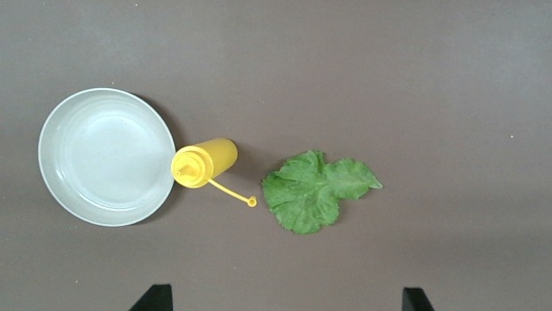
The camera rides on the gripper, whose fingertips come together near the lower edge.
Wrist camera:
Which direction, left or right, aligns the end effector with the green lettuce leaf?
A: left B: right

B

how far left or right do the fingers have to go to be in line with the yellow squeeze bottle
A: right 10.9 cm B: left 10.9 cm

B

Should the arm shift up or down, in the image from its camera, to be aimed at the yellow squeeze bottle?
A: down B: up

B

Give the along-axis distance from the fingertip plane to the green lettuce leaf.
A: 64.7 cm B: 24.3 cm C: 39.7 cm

C

